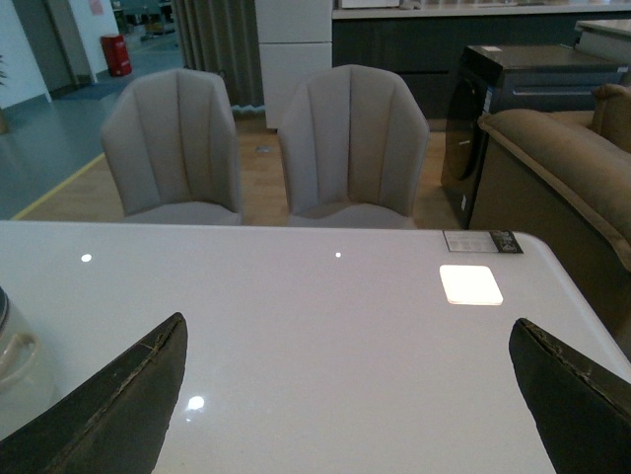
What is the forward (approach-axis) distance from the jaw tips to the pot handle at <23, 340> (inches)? approx. 8.7 inches
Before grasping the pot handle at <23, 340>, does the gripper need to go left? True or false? true
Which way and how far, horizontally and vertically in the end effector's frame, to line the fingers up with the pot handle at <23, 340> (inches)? left by 12.3 inches, down by 8.7 inches
